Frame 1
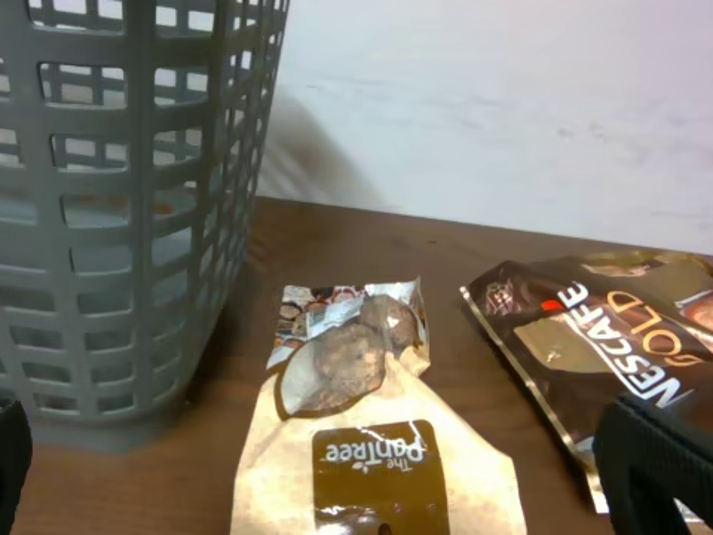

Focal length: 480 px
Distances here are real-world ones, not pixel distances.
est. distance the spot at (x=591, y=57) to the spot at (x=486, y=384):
40.2 cm
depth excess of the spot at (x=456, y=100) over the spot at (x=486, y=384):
19.4 cm
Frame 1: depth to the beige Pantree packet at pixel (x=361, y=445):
27.4 cm
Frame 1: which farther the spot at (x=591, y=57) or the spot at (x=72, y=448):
the spot at (x=591, y=57)
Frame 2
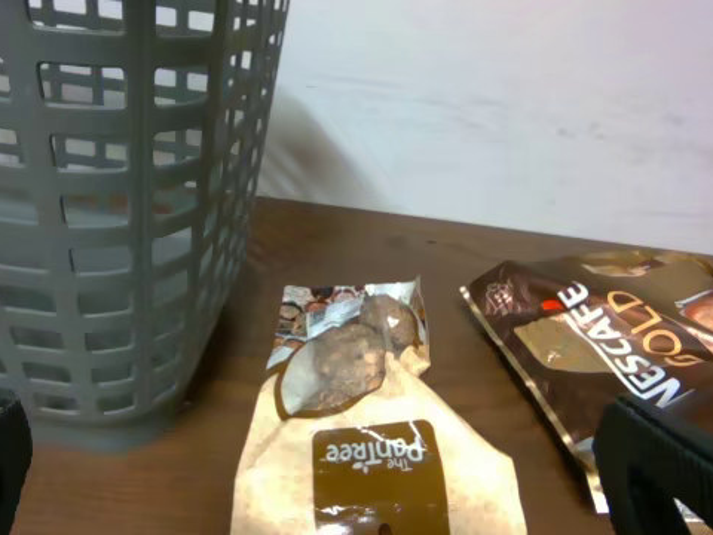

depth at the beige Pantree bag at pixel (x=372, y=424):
28.2 cm
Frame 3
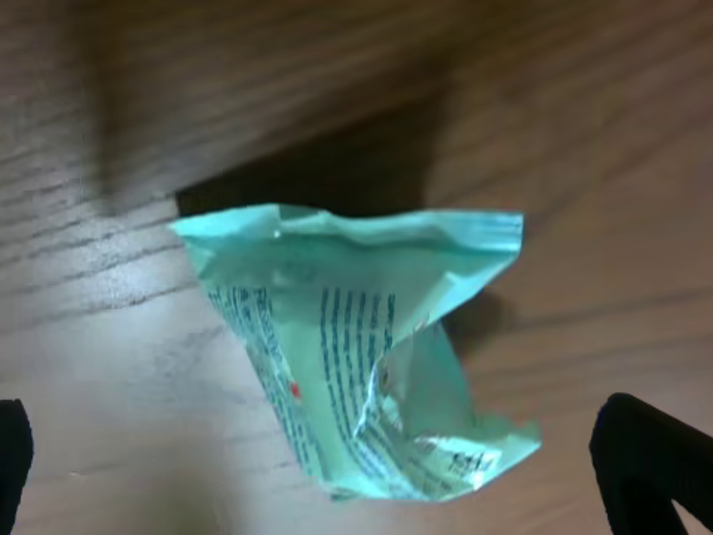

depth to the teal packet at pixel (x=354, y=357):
11.1 cm
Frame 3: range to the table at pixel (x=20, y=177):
11.6 cm
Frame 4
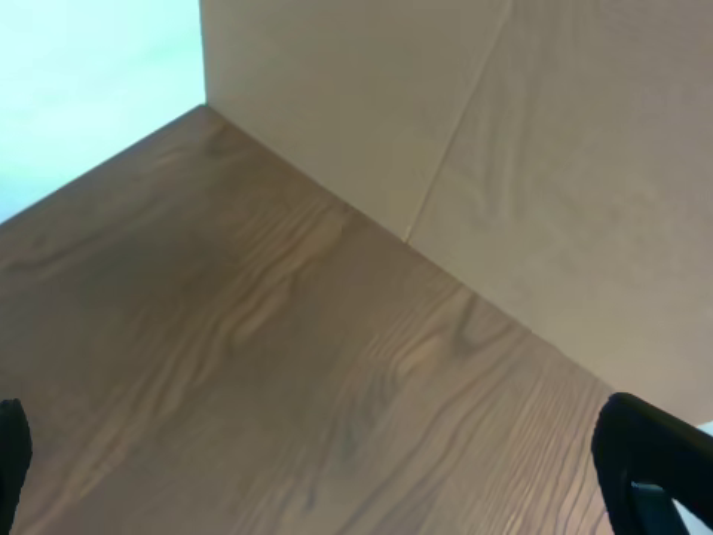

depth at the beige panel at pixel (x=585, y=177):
48.5 cm
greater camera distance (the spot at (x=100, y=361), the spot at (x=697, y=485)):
the spot at (x=100, y=361)
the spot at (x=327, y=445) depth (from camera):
53.0 cm
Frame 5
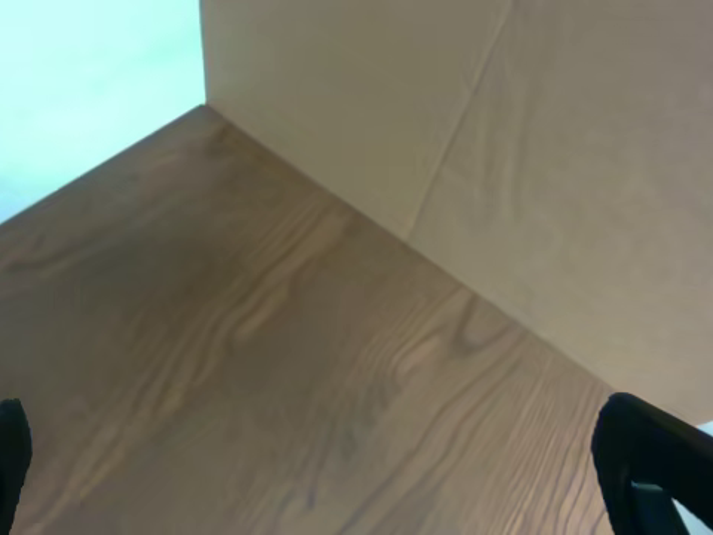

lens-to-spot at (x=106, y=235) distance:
62.0 cm
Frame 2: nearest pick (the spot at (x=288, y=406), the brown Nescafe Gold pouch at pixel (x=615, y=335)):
the spot at (x=288, y=406)
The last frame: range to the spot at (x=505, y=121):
49.6 cm
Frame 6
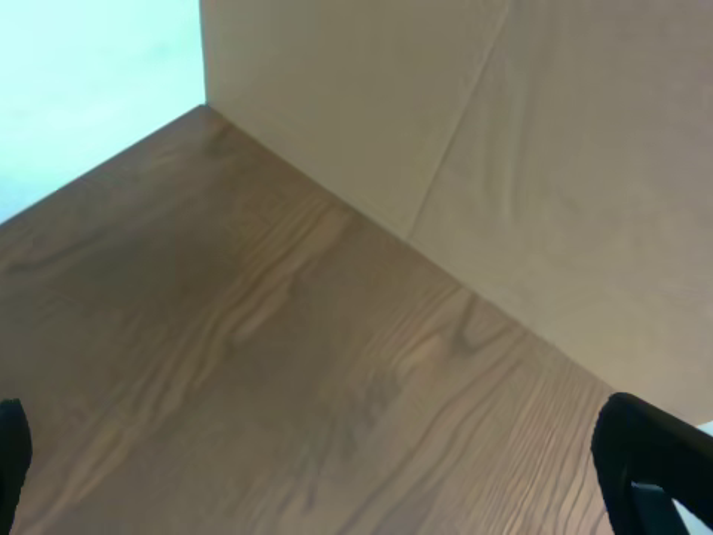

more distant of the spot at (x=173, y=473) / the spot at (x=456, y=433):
the spot at (x=456, y=433)
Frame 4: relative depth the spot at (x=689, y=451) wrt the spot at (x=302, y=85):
-55.4 cm
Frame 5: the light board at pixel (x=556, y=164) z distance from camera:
49.5 cm
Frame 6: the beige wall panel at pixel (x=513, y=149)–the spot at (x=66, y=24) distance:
51.7 cm
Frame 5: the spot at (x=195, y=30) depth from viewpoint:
68.2 cm
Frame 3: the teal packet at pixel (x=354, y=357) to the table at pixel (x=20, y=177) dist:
9.6 cm
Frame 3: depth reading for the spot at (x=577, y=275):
17.9 cm
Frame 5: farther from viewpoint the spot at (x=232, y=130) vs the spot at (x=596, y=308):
the spot at (x=232, y=130)
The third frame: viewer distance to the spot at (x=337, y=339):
11.1 cm
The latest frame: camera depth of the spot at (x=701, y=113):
39.7 cm
